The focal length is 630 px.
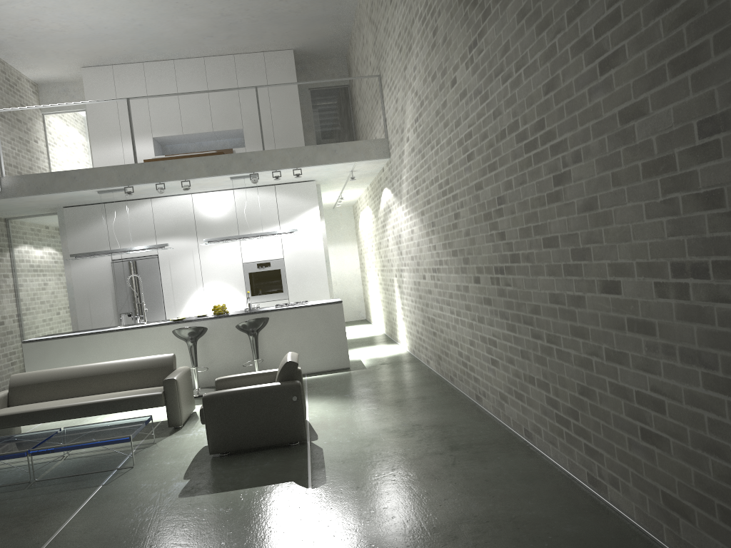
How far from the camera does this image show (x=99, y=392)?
23.0 feet

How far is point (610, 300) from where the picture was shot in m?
3.18

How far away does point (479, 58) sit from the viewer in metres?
4.78

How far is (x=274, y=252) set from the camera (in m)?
10.8

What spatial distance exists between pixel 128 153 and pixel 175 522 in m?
10.2

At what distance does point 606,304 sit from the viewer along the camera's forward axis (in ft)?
10.6

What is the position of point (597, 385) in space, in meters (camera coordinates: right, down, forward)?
(1.26, 0.61, 3.45)

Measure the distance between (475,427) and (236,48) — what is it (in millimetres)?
9892

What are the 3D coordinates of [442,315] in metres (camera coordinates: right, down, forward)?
(0.87, 0.47, 7.21)

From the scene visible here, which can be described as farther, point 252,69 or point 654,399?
point 252,69

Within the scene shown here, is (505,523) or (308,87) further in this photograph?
(308,87)

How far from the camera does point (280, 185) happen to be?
1082 centimetres

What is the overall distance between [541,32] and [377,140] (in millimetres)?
5956

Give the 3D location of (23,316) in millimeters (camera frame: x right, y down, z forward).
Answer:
(-5968, 741, 11038)

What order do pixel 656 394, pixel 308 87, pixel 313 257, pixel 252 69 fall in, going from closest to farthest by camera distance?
pixel 656 394, pixel 313 257, pixel 252 69, pixel 308 87

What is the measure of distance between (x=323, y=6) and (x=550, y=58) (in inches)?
331

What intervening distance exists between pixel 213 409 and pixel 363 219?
371 inches

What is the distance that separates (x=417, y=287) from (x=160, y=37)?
6957mm

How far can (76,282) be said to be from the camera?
10.5 m

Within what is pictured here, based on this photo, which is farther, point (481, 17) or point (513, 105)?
point (481, 17)

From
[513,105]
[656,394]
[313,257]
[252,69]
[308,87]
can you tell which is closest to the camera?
[656,394]

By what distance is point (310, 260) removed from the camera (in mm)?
10879

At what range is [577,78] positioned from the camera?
325cm
